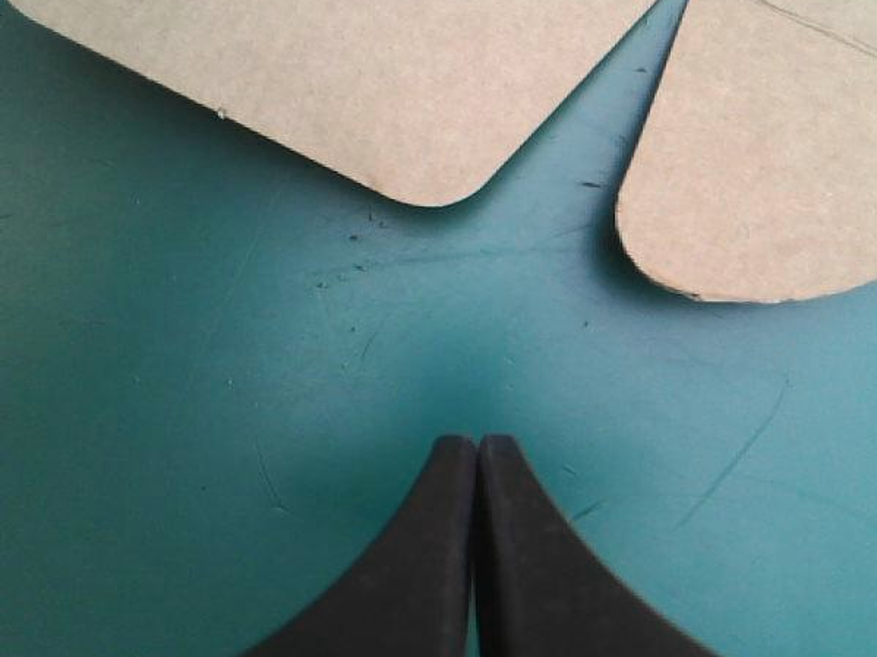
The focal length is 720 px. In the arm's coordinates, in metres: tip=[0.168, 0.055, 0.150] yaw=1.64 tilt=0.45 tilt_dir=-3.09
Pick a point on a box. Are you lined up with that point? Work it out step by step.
Box: at (368, 84)
Where the gripper would land: (468, 442)
Error right in the image: about -0.027 m
Error up in the image: about 0.089 m
Image right, in the arm's axes = (cos(yaw), sin(yaw)) = (cos(1.64), sin(1.64)) = (-0.069, 0.998)
Image up, in the arm's axes = (-sin(yaw), cos(yaw)) = (-0.998, -0.069)
Move = error right * image right + error up * image up = -0.027 * (-0.069, 0.998) + 0.089 * (-0.998, -0.069) = (-0.087, -0.033) m
New position = tip + move = (0.168, 0.055) + (-0.087, -0.033) = (0.081, 0.022) m
Length of the move = sqrt((-0.087)^2 + (-0.033)^2) = 0.093 m
Lined up (within 0.02 m)? 0.093 >= 0.02, so no
